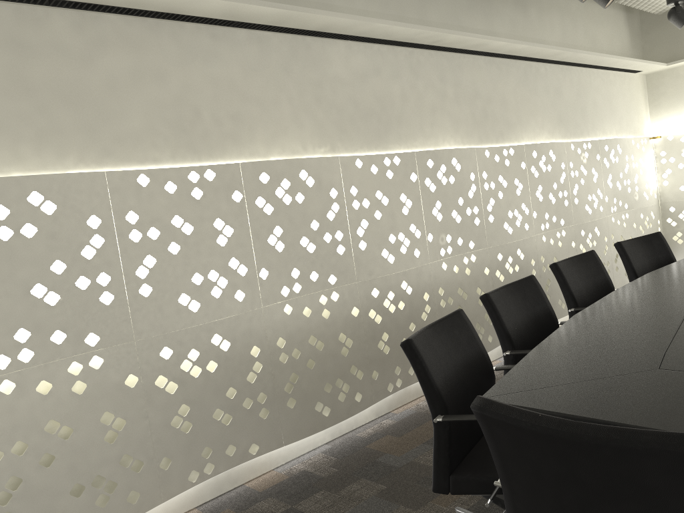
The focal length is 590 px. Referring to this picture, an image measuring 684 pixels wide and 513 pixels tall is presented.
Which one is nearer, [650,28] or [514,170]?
[514,170]

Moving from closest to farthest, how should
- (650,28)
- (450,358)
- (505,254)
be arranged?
(450,358), (505,254), (650,28)

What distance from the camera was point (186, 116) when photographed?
252 centimetres

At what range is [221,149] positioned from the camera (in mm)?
2623

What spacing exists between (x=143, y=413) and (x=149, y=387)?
0.10 metres

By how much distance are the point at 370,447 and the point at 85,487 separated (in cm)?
127

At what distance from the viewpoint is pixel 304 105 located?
9.68ft

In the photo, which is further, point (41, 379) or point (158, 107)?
point (158, 107)

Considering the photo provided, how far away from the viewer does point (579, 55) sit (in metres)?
4.42

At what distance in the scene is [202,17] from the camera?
2.48 m

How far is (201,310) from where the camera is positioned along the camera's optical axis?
8.01 feet

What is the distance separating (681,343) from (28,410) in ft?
6.73

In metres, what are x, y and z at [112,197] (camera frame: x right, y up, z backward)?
(-0.87, 0.22, -2.23)

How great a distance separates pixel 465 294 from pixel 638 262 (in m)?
1.02

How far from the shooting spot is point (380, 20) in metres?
2.94

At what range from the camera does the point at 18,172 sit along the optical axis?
6.81ft

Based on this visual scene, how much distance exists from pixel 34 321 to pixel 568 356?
1.74 m

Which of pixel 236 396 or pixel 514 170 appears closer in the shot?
pixel 236 396

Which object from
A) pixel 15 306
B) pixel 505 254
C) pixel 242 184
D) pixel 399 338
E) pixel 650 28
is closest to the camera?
pixel 15 306

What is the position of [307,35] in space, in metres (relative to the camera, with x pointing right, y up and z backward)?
(-0.17, 1.10, -2.95)

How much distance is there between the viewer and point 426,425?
299 centimetres

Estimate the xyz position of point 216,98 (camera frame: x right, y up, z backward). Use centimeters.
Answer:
(-55, 70, -262)

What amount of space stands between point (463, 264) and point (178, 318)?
1950 millimetres
